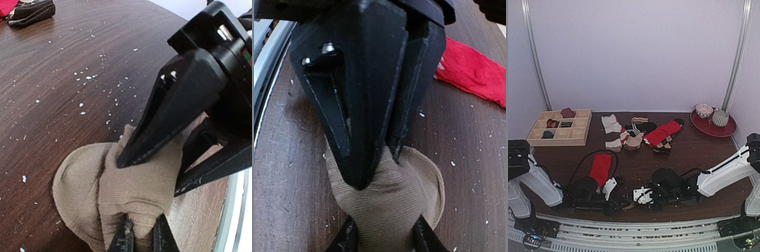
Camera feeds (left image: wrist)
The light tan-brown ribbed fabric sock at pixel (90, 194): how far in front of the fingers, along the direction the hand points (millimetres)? The approach-axis offset between the TCP and the light tan-brown ribbed fabric sock at pixel (90, 194) is 14 mm.
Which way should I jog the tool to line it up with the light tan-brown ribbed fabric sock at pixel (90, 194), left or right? For alignment with the light tan-brown ribbed fabric sock at pixel (90, 194), the direction of travel is left.
